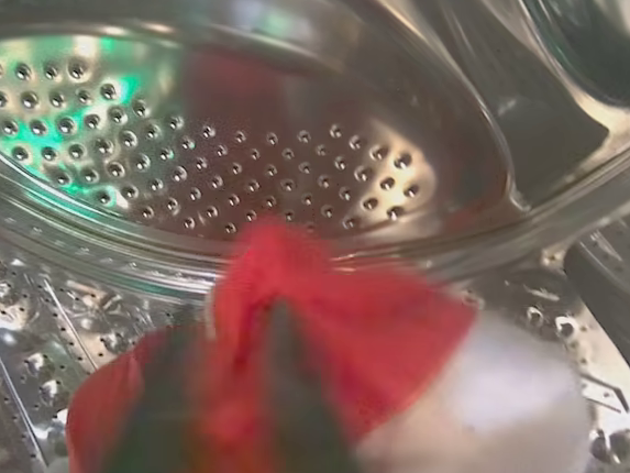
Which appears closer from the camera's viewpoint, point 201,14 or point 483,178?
point 201,14

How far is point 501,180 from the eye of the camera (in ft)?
1.02

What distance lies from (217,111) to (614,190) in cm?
21.3

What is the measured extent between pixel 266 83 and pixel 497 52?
0.365 feet

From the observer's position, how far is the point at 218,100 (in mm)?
288

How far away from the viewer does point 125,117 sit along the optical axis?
0.947 ft

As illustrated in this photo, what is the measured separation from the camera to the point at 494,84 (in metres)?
0.28

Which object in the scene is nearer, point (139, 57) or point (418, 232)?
point (139, 57)

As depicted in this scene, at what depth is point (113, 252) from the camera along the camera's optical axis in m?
0.33

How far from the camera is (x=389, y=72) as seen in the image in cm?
27.7

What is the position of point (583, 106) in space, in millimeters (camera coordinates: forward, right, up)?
(284, 131, 64)

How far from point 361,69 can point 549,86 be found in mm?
91

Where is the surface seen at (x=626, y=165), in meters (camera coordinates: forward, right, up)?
(0.302, 0.161, 0.037)

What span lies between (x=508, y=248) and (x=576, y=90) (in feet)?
0.30

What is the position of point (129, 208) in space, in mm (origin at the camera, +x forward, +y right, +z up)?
(318, -112, 17)

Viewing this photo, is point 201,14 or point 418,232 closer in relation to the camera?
point 201,14

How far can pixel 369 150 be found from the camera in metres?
0.31

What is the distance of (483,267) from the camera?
1.070 feet

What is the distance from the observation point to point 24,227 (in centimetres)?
30.2

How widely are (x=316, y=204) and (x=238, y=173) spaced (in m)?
0.05

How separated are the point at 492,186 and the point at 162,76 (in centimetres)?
18.8
